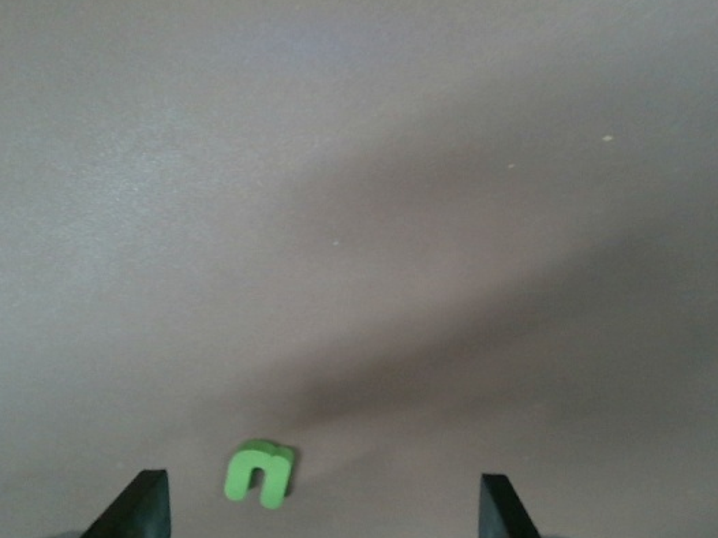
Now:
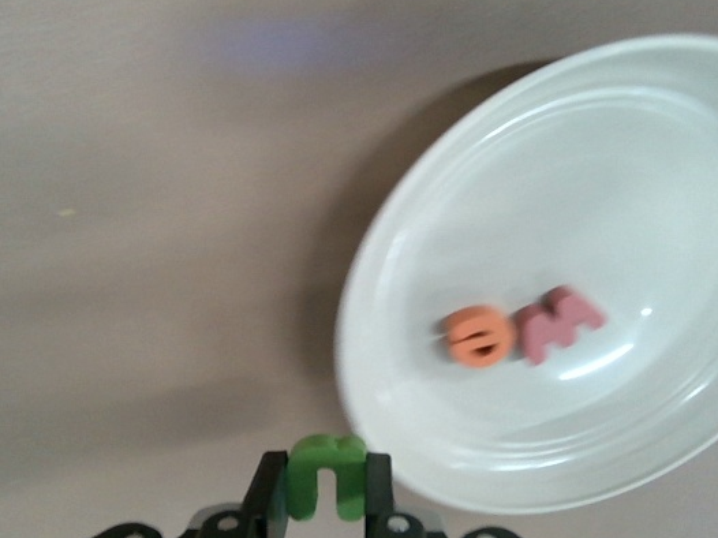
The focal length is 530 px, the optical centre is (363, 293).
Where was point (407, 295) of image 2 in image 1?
out of view
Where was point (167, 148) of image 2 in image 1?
[703, 54]
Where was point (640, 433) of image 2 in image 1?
out of view
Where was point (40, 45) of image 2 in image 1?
out of view
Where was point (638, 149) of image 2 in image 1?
out of view
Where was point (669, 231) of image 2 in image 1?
out of view
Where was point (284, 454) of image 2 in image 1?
on the gripper
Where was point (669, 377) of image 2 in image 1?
out of view
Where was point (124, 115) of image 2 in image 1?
[666, 30]
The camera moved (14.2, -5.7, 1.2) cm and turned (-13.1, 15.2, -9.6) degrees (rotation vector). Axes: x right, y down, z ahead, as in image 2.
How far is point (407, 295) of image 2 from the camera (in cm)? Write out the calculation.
In image 1: out of view, so can't triangulate
Depth by eye ~ 19.5 cm
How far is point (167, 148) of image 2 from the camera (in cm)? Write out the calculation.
In image 1: (703, 54)
Lens distortion: small
Corrected for the turn = (703, 54) rotated by (13.1, -15.2, 9.6) degrees = (599, -13)
Shift in x = 599 - 167 = 432 px
Pixels from centre = 599 - 363 = 236 px
Depth = (focal length * move right - pixels from centre * move ahead) / shift = (530 * 14.2 - 236 * 1.2) / 432 = (7526 - 283.2) / 432 = 7242.8 / 432 = 16.8 cm
